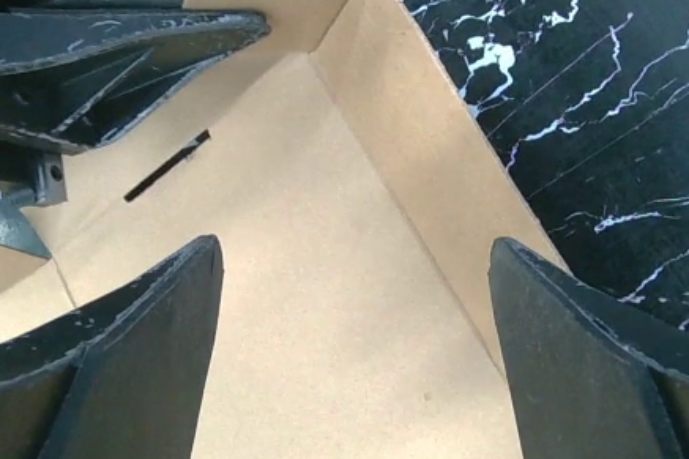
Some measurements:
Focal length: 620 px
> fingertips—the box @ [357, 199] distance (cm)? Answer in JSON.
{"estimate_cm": 13}
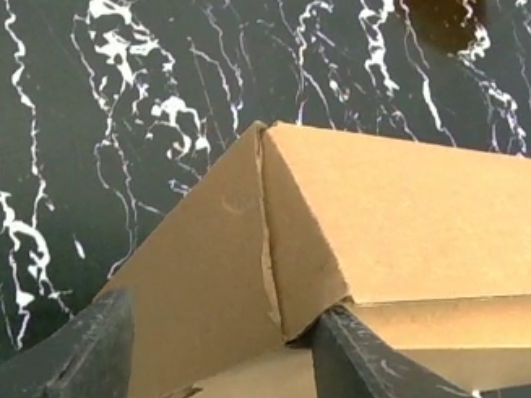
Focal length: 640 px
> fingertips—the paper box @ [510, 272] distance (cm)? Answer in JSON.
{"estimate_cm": 7}
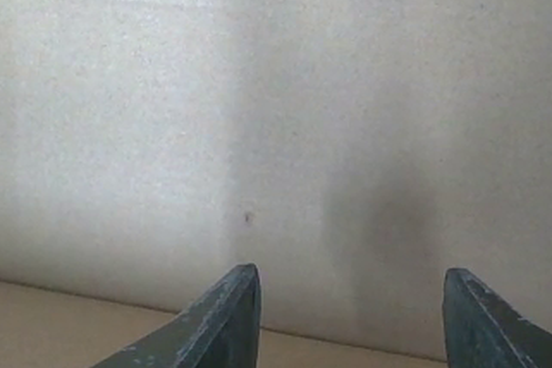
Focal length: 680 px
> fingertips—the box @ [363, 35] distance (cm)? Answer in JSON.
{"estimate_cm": 6}
